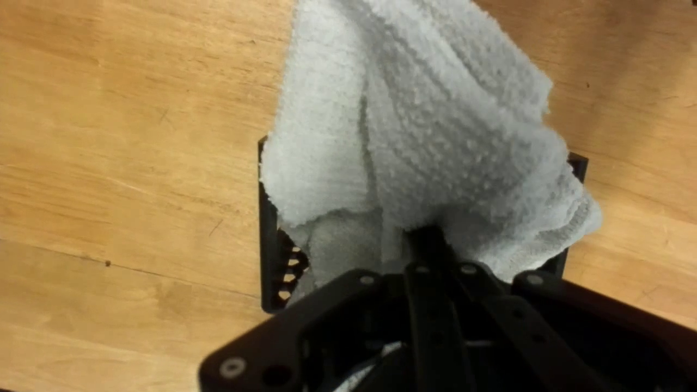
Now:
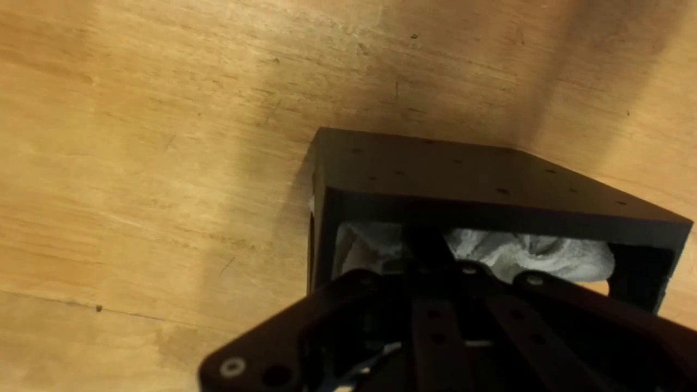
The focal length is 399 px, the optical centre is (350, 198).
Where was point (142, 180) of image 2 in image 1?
[142, 149]
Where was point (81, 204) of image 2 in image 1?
[91, 170]
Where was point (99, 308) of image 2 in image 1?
[108, 263]
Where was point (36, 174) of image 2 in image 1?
[55, 144]
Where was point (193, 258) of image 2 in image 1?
[186, 220]
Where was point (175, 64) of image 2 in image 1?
[166, 47]
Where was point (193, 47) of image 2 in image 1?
[181, 31]
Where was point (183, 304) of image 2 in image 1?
[178, 261]
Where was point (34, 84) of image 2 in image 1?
[52, 67]
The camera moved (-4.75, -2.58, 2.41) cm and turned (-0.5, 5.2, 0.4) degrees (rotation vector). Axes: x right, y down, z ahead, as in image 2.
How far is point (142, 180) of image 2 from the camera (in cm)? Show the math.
In image 1: (142, 149)
Lens distortion: small
Without the rotation = (142, 149) rotated by (0.5, -5.2, -0.4) degrees = (93, 144)
Shift in x = 93 - 142 = -49 px
Pixels from centre = 93 - 350 = -257 px
Depth = (focal length * move right - pixels from centre * move ahead) / shift = (399 * (-4.75) - (-257) * 2.41) / (-49) = (-1895.25 - (-619.37)) / (-49) = -1275.88 / (-49) = 26.0 cm
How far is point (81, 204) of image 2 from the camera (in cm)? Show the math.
In image 1: (91, 170)
Lens distortion: small
Without the rotation = (91, 170) rotated by (0.5, -5.2, -0.4) degrees = (36, 167)
Shift in x = 36 - 81 = -45 px
Pixels from centre = 36 - 350 = -314 px
Depth = (focal length * move right - pixels from centre * move ahead) / shift = (399 * (-4.75) - (-314) * 2.41) / (-45) = (-1895.25 - (-756.74)) / (-45) = -1138.51 / (-45) = 25.3 cm
